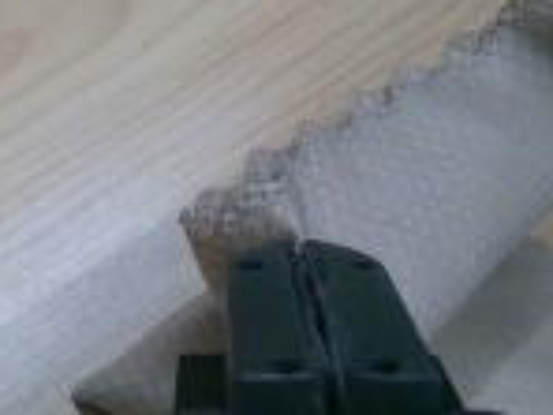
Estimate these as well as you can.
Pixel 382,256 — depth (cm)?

11.5

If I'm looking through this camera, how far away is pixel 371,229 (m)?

0.116

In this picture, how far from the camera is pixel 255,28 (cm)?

22.4

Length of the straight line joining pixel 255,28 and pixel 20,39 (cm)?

6.3

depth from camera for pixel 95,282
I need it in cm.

16.5

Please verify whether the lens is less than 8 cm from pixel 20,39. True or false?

false

